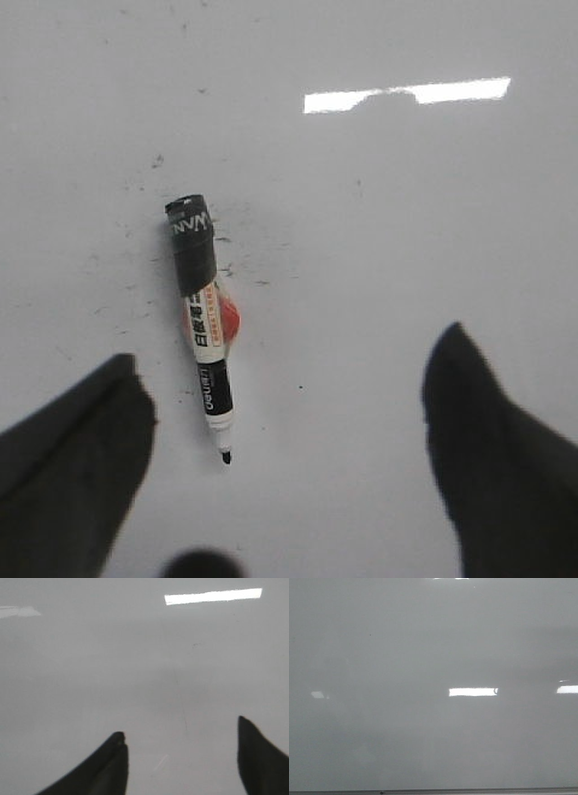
After going 9 cm forward, am I still short of the whiteboard at pixel column 186, row 657?
=> yes
